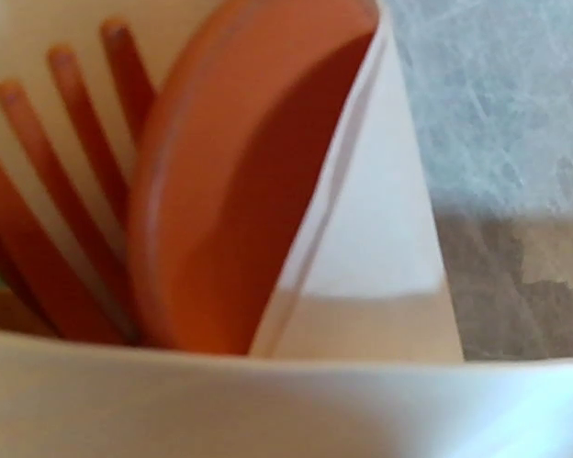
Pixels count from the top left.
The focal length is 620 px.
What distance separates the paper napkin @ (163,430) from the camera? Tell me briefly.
The paper napkin @ (163,430) sits about 6.6 cm away.

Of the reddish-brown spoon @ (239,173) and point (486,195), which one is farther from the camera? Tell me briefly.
Point (486,195) is the more distant one.

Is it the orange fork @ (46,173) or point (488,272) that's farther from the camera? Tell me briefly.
Point (488,272) is the more distant one.

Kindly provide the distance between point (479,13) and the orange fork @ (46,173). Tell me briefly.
It comes to 6.8 cm.

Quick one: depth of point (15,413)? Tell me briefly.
5.9 cm, roughly.

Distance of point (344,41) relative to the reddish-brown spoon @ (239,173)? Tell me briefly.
About 2.1 cm apart.

